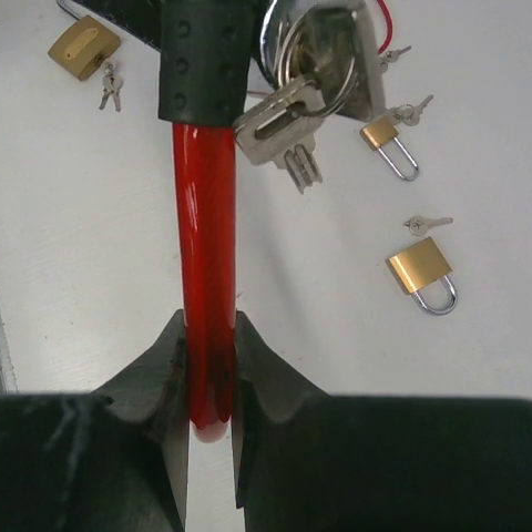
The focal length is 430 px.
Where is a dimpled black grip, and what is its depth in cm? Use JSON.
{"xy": [206, 38], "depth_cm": 8.3}
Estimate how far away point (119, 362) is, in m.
0.42
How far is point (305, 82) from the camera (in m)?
0.09
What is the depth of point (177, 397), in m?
0.08
